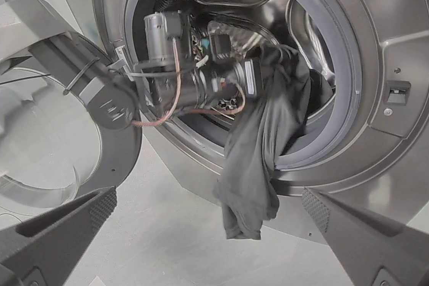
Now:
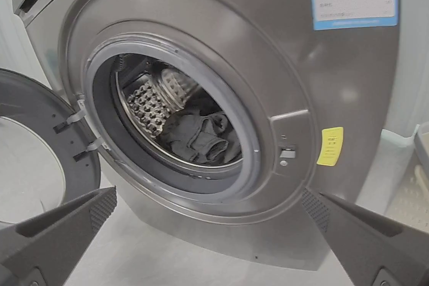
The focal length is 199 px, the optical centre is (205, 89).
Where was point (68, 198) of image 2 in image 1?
[105, 161]
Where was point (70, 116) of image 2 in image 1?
[107, 66]
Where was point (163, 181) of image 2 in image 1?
[214, 142]
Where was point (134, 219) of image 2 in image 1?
[175, 185]
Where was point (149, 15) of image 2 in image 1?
out of view
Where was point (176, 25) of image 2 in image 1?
out of view
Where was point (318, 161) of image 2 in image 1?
out of view
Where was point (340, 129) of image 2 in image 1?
out of view
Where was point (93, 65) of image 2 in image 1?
out of view
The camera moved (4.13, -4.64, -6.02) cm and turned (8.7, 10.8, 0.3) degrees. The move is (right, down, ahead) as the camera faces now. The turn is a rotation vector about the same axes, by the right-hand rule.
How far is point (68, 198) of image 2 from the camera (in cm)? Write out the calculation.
Match in image 1: (105, 161)
Lens distortion: too large to triangulate
Depth by eye ≈ 36.4 cm
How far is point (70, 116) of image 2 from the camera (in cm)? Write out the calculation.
Match in image 1: (107, 66)
Lens distortion: too large to triangulate
Depth by eye ≈ 34.9 cm
